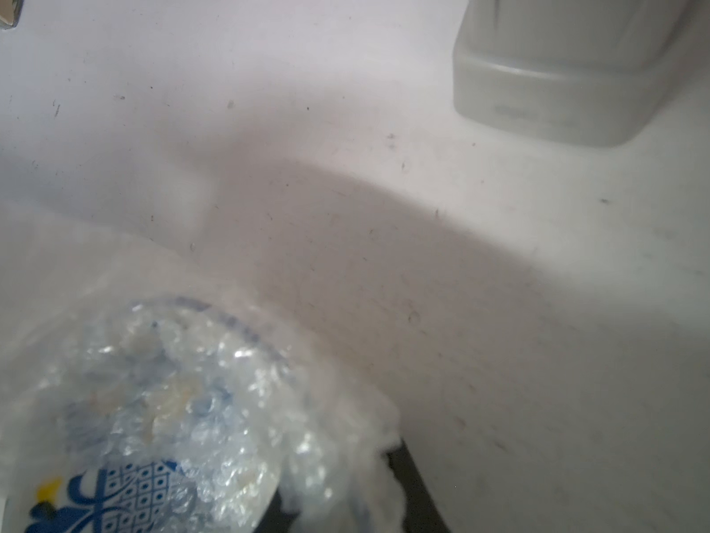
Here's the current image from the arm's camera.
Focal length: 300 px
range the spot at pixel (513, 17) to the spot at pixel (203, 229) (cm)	13.7
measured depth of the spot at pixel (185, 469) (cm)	10.0
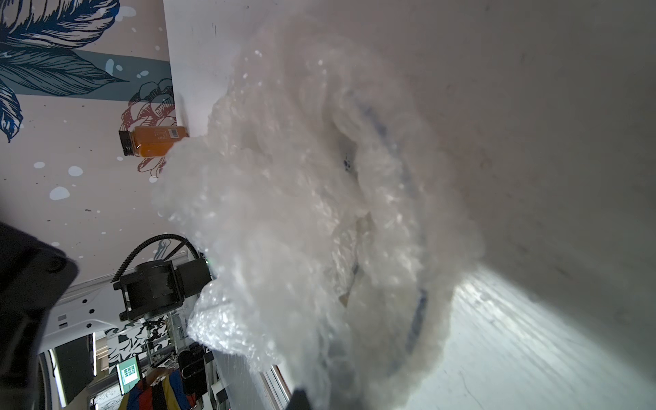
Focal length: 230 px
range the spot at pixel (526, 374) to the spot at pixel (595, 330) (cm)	3.2
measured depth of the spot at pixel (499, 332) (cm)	9.8
